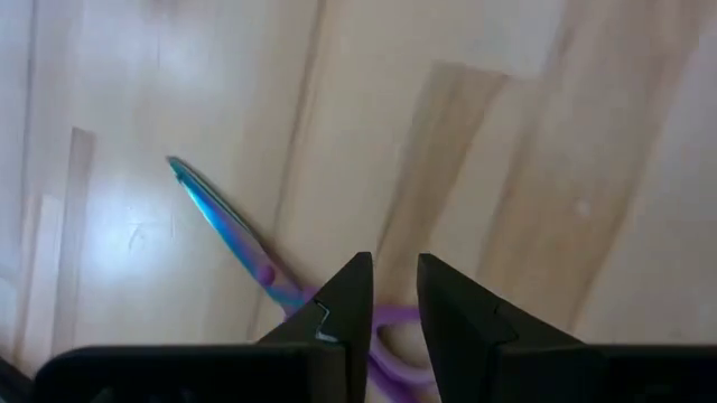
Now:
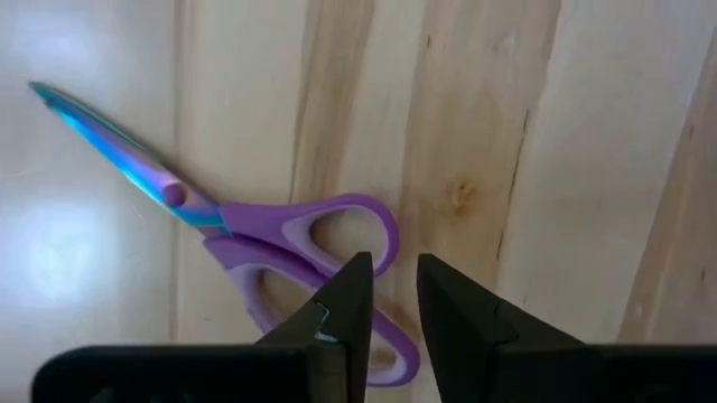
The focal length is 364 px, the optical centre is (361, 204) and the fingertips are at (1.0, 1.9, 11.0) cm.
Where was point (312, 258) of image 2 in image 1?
[380, 360]
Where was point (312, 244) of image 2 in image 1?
[380, 345]
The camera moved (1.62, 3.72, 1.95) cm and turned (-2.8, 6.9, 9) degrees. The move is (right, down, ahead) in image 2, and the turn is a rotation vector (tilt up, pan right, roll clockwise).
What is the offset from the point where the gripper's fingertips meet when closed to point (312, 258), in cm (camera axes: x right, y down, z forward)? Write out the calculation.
Match in image 1: (380, 360)
Lens distortion: small
With the camera's turn undone = (380, 360) rotated by (2.8, -6.9, -9) degrees = (359, 338)
Parallax in y = 338 - 258 = 80 px
Pixels from centre = 338 - 204 = 134 px
Depth = (focal length * move down - pixels from centre * move ahead) / parallax = (364 * 3.72 - 134 * 1.95) / 80 = (1354.08 - 261.3) / 80 = 1092.78 / 80 = 13.7 cm
Right of the camera = (x - centre x) * depth / focal length = (312 - 361) * 13.7 / 364 = -1.8 cm
Down from the camera = (y - centre y) * depth / focal length = (258 - 204) * 13.7 / 364 = 2.0 cm
Offset = (right, down, depth) - fingertips = (-1.8, 2.0, 13.7) - (1.0, 1.9, 11.0) = (-2.8, 0.1, 2.7) cm
If I closed now, would that point be between the fingertips? no
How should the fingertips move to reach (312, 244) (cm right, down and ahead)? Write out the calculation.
Match in image 1: (380, 345)
Lens distortion: small
With the camera's turn undone = (380, 345) rotated by (2.8, -6.9, -9) degrees = (356, 323)
Parallax in y = 323 - 244 = 79 px
Pixels from centre = 323 - 204 = 119 px
Depth = (focal length * move down - pixels from centre * move ahead) / parallax = (364 * 3.72 - 119 * 1.95) / 79 = (1354.08 - 232.05) / 79 = 1122.03 / 79 = 14.2 cm
Right of the camera = (x - centre x) * depth / focal length = (312 - 361) * 14.2 / 364 = -1.9 cm
Down from the camera = (y - centre y) * depth / focal length = (244 - 204) * 14.2 / 364 = 1.6 cm
Offset = (right, down, depth) - fingertips = (-1.9, 1.6, 14.2) - (1.0, 1.9, 11.0) = (-2.9, -0.3, 3.2) cm
If I closed now, would that point be between the fingertips? no
